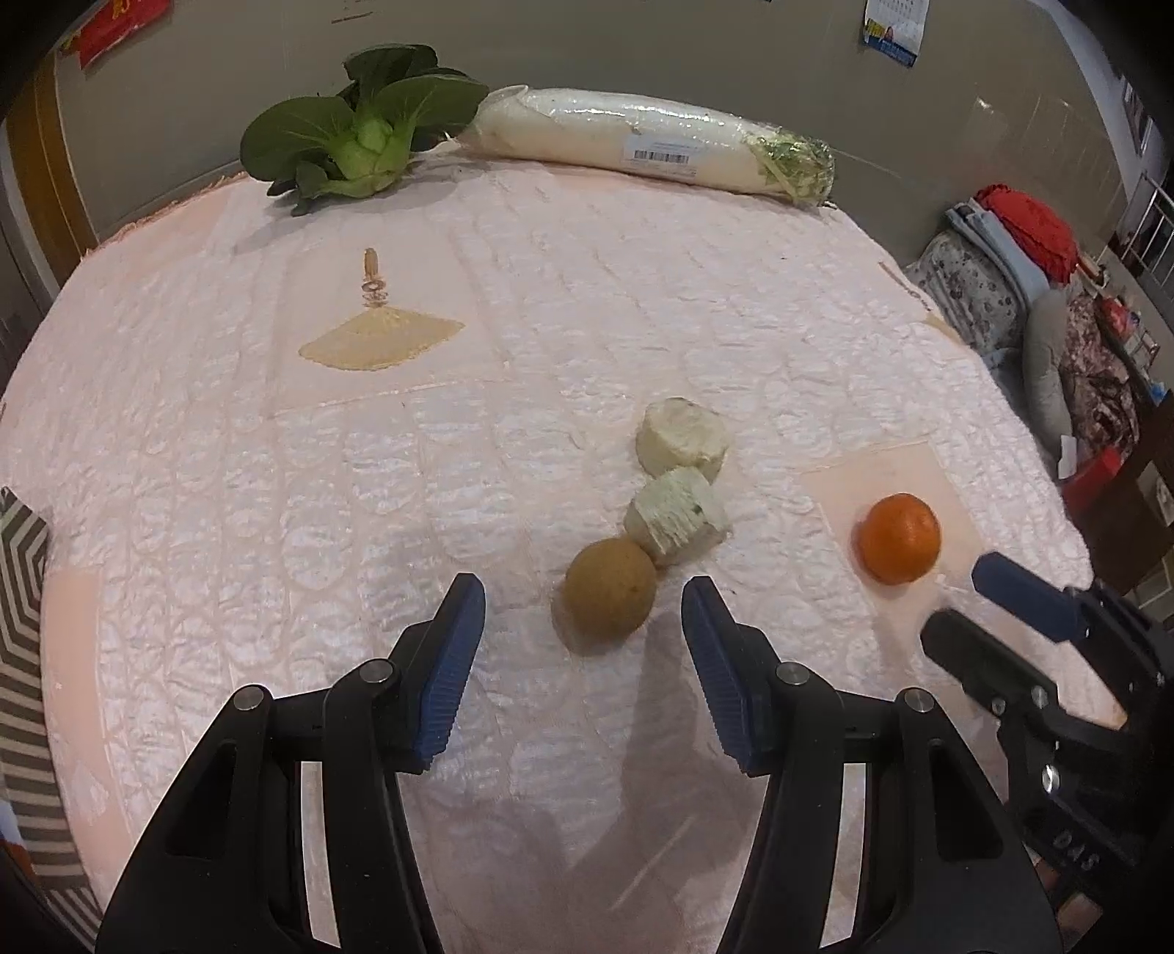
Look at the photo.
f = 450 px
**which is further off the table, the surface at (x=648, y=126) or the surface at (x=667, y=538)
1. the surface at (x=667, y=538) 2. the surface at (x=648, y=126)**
2. the surface at (x=648, y=126)

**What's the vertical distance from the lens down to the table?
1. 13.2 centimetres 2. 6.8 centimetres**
1. 13.2 centimetres

